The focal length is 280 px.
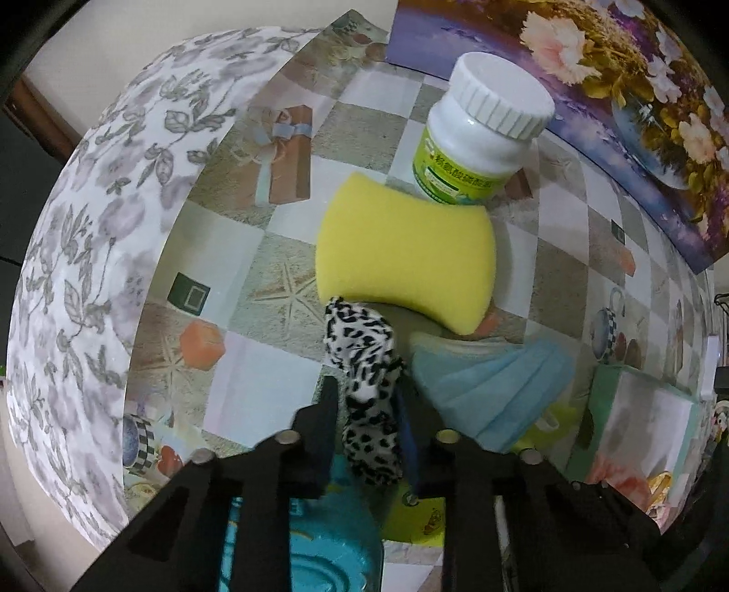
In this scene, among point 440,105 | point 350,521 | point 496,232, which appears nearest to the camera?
point 350,521

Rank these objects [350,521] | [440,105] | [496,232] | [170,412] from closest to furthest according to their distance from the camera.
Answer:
[350,521] < [440,105] < [170,412] < [496,232]

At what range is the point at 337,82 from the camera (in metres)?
0.189

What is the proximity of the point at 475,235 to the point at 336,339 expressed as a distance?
0.320 feet

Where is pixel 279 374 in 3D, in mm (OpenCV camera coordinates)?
(-50, 36, 159)

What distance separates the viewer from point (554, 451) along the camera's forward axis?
0.162 m

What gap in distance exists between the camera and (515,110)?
0.079m

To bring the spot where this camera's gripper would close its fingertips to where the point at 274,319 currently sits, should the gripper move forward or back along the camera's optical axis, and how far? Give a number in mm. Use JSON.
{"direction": "forward", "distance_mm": 32}

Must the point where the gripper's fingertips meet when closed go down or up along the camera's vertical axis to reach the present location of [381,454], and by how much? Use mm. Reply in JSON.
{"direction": "down", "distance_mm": 26}

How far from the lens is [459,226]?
5.79 inches

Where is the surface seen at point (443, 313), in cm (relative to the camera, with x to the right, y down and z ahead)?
(4.2, 0.0, 14.3)

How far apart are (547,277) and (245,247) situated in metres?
0.217

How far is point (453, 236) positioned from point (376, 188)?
5.1 centimetres

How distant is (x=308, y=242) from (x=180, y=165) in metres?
0.144

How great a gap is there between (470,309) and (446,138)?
92 millimetres

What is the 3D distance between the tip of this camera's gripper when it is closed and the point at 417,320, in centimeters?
5.5

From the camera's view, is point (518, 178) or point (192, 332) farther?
point (518, 178)

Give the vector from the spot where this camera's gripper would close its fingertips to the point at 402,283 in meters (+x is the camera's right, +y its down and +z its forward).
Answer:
(0.020, -0.050, 0.012)

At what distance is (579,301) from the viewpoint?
179mm

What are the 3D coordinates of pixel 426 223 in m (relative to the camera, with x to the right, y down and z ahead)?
(0.035, -0.049, 0.146)

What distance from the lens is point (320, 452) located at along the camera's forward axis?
76 millimetres

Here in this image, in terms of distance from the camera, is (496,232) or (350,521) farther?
(496,232)

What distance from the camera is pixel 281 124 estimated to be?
0.173 m

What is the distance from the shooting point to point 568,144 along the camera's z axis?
0.670 ft

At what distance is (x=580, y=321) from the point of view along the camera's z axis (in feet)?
0.579

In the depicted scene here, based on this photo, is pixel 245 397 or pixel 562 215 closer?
pixel 245 397

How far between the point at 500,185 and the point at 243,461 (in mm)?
176
